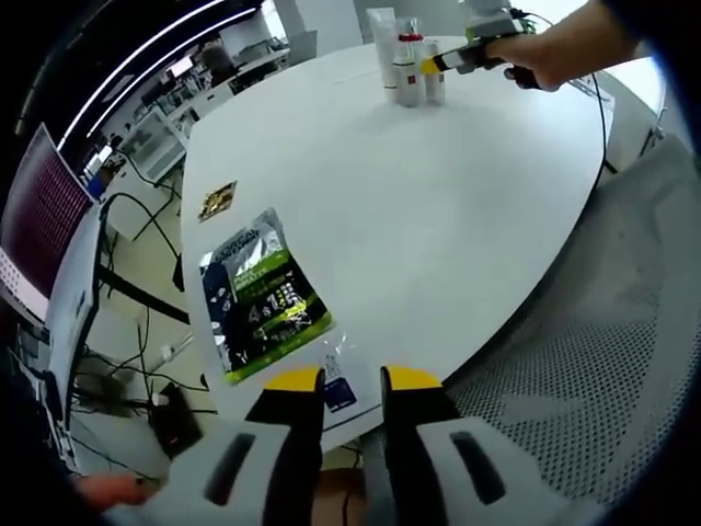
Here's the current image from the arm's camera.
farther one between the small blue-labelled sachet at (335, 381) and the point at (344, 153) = The point at (344, 153).
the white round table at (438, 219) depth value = 20.3 centimetres.
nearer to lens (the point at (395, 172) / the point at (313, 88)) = The point at (395, 172).
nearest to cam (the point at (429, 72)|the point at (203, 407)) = The point at (429, 72).
